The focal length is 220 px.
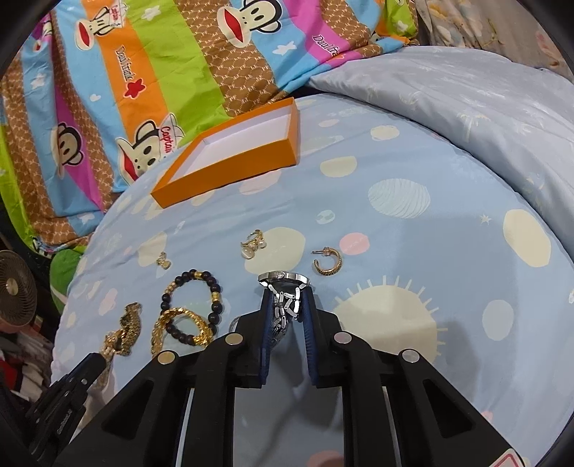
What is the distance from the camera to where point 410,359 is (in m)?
0.062

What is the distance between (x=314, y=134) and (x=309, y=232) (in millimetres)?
172

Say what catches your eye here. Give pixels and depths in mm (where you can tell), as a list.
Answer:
- silver watch [283,276]: 125 mm
- pearl earring [254,244]: 171 mm
- gold hoop earring [326,264]

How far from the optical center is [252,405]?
0.098m

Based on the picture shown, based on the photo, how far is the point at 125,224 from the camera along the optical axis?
1.046 feet

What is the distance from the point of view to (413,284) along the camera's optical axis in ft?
0.367

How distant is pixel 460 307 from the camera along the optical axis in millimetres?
92

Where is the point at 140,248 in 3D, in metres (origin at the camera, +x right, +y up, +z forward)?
(-0.194, -0.009, 0.243)

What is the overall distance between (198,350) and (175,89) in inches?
24.15

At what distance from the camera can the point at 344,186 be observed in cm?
18.2

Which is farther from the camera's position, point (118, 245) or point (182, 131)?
point (182, 131)

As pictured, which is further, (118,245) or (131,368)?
(118,245)

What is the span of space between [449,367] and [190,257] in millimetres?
214

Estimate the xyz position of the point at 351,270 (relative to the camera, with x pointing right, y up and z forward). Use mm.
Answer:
(39, -18, 132)

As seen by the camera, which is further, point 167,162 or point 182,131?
point 182,131

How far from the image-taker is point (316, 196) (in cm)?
18.5

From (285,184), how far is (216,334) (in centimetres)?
14.9

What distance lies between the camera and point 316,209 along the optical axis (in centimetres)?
17.5
